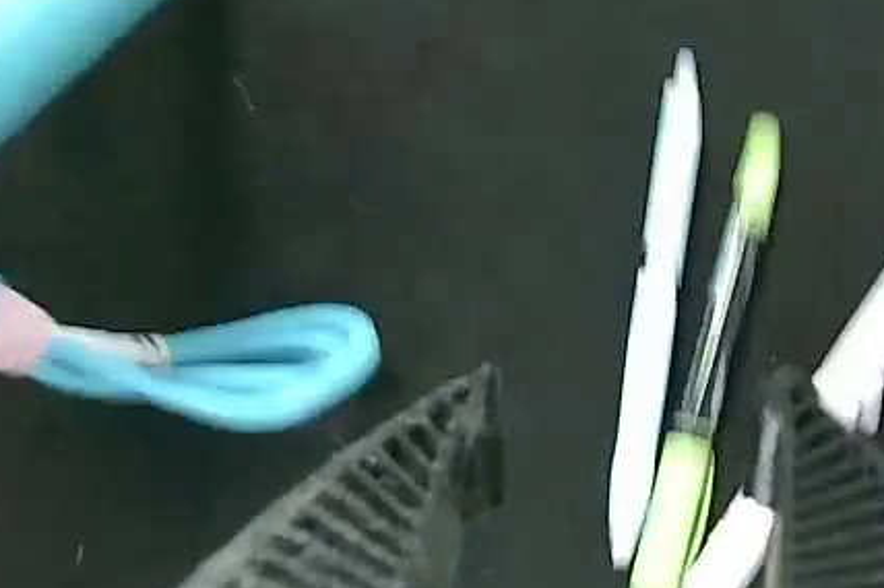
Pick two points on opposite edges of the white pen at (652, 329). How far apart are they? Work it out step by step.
Real size ≈ 14.5 cm
Edge pixels: (619, 569), (691, 49)
Size in pixels = √((691 - 619)² + (569 - 49)²) = 525 px
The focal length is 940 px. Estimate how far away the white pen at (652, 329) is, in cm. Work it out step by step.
Depth = focal length · real size / size in pixels = 940 · 14.5 / 525 = 26.0 cm
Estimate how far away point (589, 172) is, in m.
0.263
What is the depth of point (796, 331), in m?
0.254
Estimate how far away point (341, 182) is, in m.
0.259
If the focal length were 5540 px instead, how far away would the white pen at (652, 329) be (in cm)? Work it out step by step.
Depth = focal length · real size / size in pixels = 5540 · 14.5 / 525 = 153.0 cm
